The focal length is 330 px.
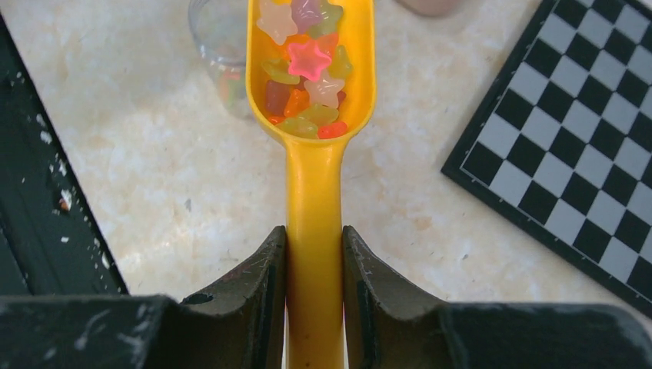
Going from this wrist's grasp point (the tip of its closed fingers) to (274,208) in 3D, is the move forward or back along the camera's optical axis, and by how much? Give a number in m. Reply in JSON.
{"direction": "forward", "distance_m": 0.174}

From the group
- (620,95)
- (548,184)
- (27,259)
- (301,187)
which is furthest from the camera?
(620,95)

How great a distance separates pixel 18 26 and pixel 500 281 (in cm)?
53.5

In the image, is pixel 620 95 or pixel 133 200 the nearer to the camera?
pixel 133 200

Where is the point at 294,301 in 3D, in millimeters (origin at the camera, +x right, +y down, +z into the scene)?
(-12, 43, 124)

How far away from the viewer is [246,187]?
0.32 meters

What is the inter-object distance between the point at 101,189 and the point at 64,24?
0.539ft

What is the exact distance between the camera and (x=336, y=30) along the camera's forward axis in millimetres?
165

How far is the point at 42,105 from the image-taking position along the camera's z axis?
0.30 metres

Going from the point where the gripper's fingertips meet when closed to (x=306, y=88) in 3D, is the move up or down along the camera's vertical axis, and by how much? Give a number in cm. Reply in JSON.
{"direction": "up", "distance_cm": 6.7}

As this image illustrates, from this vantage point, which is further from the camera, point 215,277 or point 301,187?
point 215,277

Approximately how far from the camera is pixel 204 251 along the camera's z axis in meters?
0.31

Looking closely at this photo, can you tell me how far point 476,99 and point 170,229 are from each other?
0.34 meters

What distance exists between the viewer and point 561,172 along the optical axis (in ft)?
1.14

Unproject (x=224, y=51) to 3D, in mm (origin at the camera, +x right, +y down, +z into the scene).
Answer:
(-67, -89, 218)

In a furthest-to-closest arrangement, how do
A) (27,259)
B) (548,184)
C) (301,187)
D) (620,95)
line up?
(620,95)
(548,184)
(27,259)
(301,187)

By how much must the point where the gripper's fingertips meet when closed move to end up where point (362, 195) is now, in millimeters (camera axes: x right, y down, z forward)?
(40, -12, 187)

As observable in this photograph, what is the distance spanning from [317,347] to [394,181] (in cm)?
24.4

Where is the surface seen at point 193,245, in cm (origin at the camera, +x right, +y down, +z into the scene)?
(-12.4, 5.5, 30.8)

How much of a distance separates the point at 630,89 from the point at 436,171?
9.68 inches

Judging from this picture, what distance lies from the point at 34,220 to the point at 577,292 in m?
0.54

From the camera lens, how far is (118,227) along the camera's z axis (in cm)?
30.1

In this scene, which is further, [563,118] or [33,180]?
[563,118]

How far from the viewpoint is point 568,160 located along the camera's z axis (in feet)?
1.14

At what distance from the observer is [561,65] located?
36.2 cm

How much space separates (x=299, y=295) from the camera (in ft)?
0.41

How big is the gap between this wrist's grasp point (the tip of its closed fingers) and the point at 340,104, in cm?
6.3
